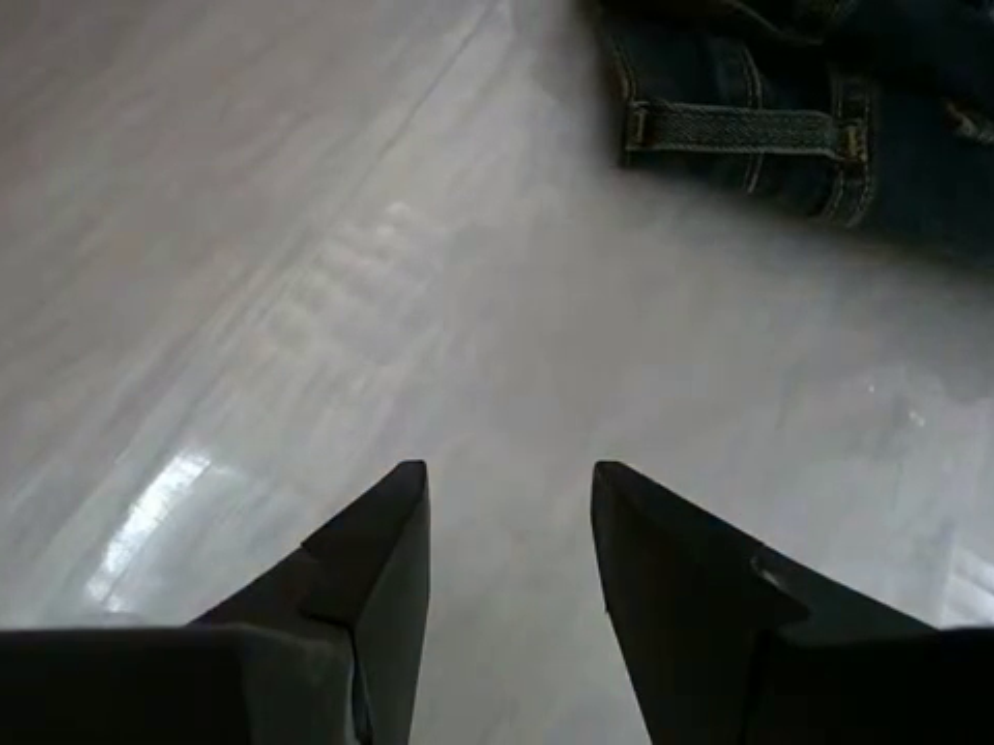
(1) What is the Euclidean distance from the gripper fingertips to the dark garment @ (895, 114)? Reply in plain English.
Solution: roughly 7.1 inches
